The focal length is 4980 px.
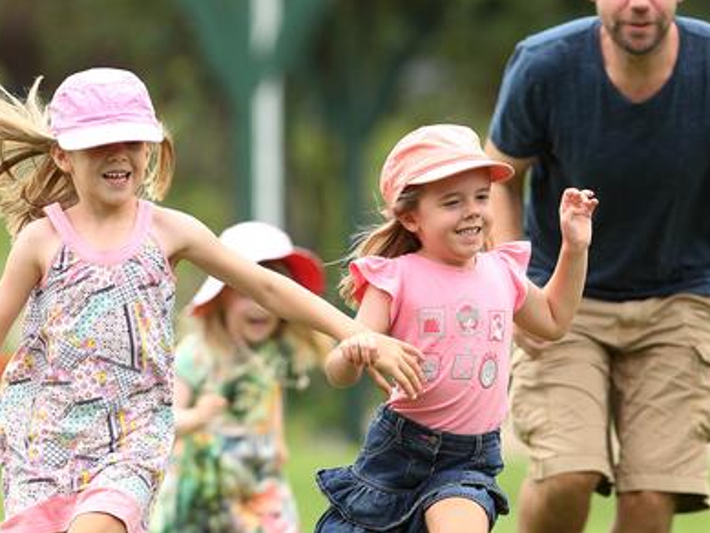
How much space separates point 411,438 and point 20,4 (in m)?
38.7

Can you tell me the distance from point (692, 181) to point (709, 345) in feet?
1.79

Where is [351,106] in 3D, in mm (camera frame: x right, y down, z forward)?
(-31, -1359, 42431)

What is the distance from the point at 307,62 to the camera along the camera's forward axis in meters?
42.7

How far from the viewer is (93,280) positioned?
1172cm

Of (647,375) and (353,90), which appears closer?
(647,375)

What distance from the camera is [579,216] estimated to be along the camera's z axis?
1185 cm

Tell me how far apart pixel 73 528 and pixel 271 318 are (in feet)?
18.3

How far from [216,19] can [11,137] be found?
73.3 feet

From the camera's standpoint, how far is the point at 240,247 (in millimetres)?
16182

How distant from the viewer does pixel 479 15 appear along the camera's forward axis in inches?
1692

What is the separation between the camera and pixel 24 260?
11757mm

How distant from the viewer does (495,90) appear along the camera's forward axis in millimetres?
46445

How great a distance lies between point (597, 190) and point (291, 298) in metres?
2.20

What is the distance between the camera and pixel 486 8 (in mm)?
42891

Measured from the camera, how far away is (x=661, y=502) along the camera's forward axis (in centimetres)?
1386

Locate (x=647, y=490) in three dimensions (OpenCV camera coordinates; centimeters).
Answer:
(81, 62, 1384)

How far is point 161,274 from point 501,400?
2.88 feet

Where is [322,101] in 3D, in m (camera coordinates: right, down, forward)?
(-0.28, -1.43, 43.12)

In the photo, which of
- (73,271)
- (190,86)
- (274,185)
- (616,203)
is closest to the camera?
(73,271)

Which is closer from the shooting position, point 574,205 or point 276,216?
point 574,205

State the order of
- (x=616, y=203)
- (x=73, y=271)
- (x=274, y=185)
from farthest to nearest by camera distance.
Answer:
(x=274, y=185), (x=616, y=203), (x=73, y=271)

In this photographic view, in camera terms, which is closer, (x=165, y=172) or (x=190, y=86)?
(x=165, y=172)
